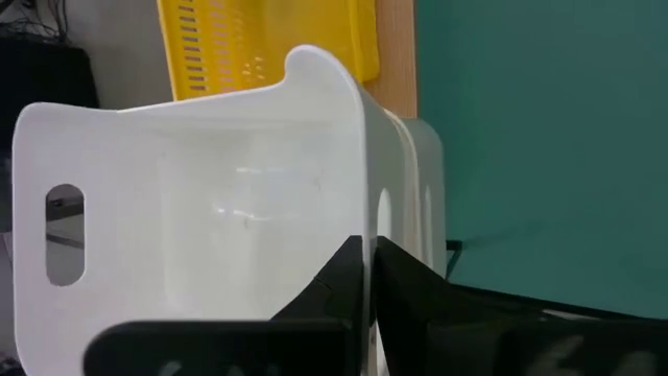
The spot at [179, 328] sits 3.4 centimetres from the camera.
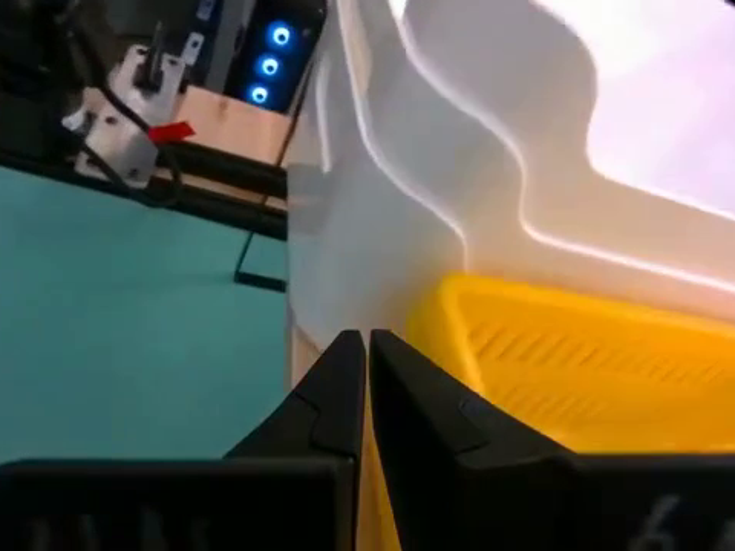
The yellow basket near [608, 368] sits 16.4 centimetres from the camera.
